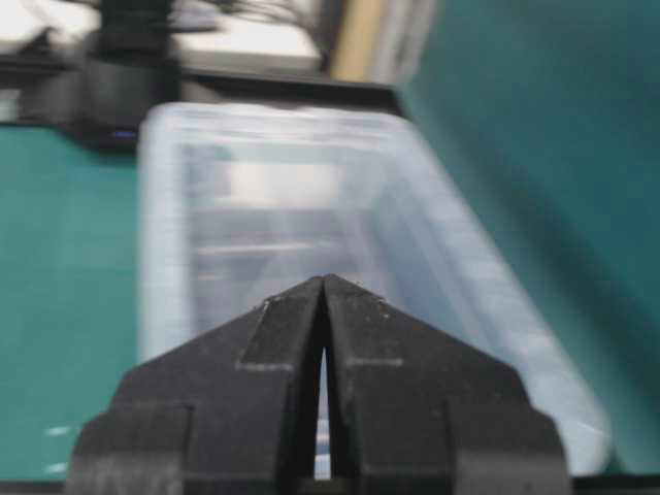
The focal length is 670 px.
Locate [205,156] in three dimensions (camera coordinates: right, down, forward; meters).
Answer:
(-0.084, -0.070, 0.469)

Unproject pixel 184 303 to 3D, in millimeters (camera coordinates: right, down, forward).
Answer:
(-67, 22, 319)

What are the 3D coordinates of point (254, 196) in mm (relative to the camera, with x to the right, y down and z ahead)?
(-54, -46, 506)

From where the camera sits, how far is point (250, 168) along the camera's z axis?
492mm

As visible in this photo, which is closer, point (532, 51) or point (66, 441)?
point (66, 441)

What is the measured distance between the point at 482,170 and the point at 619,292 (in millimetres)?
238

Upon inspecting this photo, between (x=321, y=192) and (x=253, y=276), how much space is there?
0.404 ft

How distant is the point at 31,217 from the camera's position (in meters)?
0.605

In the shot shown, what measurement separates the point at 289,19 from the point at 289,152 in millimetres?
769

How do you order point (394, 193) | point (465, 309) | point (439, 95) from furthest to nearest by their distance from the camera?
1. point (439, 95)
2. point (394, 193)
3. point (465, 309)

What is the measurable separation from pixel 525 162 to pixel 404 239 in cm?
25.4

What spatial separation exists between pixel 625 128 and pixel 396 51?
7.180ft

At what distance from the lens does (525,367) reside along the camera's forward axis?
1.144 feet

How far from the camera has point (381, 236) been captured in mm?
490

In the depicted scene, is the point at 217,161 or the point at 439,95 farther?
the point at 439,95

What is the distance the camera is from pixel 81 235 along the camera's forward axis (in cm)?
59.7

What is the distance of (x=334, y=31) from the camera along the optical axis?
2314 millimetres

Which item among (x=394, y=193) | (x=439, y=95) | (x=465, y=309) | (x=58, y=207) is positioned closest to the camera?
(x=465, y=309)

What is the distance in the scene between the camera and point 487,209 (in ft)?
2.428

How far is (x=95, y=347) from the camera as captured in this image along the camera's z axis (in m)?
0.490

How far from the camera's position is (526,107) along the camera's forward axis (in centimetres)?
67.4

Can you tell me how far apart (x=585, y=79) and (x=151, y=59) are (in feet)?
1.303

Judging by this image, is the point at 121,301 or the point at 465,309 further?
the point at 121,301
